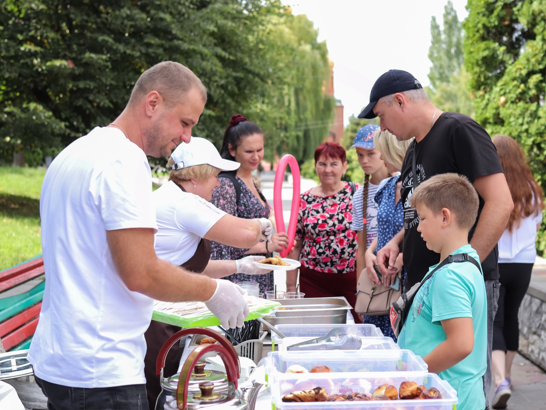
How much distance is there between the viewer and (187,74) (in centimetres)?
173

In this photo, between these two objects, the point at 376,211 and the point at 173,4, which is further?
the point at 173,4

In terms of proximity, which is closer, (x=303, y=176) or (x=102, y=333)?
(x=102, y=333)

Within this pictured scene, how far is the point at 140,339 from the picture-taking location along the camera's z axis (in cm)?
156

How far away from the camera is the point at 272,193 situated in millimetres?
26632

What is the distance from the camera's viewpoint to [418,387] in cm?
137

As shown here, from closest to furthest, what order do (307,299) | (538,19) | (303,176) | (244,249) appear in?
(307,299), (244,249), (538,19), (303,176)

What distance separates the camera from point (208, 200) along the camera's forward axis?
2.68m

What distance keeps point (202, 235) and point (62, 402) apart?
896 mm

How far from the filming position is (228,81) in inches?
510

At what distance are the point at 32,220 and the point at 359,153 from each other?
766cm

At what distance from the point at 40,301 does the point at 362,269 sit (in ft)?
8.13

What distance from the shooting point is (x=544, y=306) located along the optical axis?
4.71 m

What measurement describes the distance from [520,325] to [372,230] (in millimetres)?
2608

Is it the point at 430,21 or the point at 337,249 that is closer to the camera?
the point at 337,249

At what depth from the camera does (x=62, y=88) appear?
11.0 metres

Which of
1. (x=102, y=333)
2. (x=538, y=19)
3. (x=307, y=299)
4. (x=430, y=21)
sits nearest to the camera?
(x=102, y=333)

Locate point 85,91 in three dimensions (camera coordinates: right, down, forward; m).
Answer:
(-4.01, -2.43, 11.15)

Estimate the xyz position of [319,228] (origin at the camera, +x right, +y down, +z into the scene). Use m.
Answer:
(0.37, 0.19, 4.08)

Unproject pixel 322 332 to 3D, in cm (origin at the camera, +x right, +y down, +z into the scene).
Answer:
(21, 54, 218)

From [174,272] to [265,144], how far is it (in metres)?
13.8

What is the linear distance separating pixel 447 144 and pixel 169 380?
1575 mm

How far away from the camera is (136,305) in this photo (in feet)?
5.01
